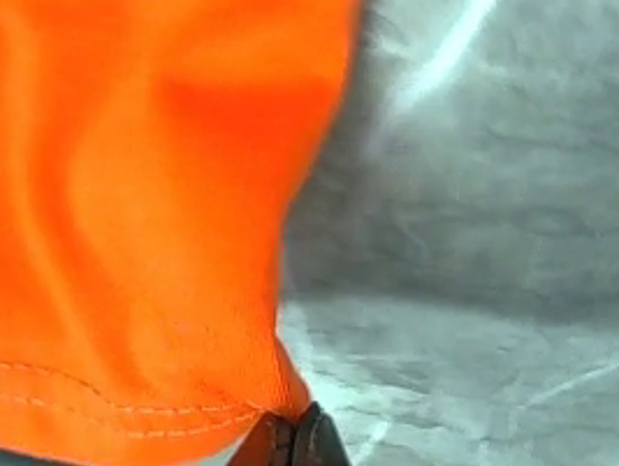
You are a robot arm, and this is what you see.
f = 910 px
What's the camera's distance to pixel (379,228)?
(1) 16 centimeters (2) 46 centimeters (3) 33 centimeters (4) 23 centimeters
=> 1
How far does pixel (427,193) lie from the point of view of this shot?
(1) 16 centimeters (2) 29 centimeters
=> 1
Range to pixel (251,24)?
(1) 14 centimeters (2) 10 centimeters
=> 1
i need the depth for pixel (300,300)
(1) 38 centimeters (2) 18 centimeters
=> 2
